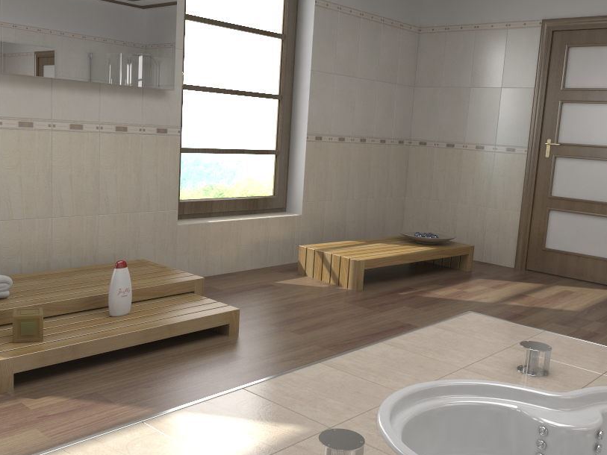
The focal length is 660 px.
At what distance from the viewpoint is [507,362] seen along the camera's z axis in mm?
3361

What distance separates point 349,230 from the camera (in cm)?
601

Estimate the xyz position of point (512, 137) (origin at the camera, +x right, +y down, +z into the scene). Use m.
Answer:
(1.83, -0.79, 5.80)

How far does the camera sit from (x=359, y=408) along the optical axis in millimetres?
2689

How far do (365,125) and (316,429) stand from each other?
3892 mm

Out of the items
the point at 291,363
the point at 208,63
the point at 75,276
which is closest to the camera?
the point at 291,363

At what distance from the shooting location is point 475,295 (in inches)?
187

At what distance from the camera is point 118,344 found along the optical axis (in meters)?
3.00

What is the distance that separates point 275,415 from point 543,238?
151 inches

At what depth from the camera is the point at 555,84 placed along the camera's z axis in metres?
5.53

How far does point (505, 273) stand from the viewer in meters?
5.61

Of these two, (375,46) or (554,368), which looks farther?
(375,46)

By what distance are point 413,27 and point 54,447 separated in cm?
519

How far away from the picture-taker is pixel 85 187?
402cm

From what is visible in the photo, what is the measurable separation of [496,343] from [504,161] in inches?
103

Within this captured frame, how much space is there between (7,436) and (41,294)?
1.11 metres

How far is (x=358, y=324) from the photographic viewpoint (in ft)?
12.6

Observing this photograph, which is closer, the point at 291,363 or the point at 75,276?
the point at 291,363

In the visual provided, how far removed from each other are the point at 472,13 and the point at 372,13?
3.09ft

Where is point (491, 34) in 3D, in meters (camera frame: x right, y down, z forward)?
(1.67, -1.71, 5.86)

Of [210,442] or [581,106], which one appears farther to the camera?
[581,106]

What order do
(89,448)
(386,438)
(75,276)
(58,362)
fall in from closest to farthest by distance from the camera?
(89,448) < (386,438) < (58,362) < (75,276)

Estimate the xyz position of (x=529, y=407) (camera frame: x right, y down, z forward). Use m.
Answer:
(1.00, 0.80, 2.92)
